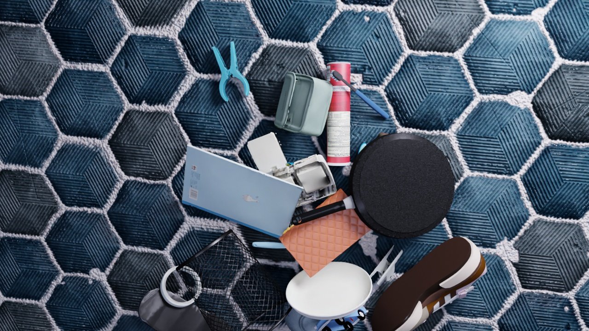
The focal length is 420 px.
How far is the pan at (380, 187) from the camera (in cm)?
87.8
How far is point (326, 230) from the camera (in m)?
0.896
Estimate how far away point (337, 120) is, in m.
0.877
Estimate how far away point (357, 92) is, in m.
0.874
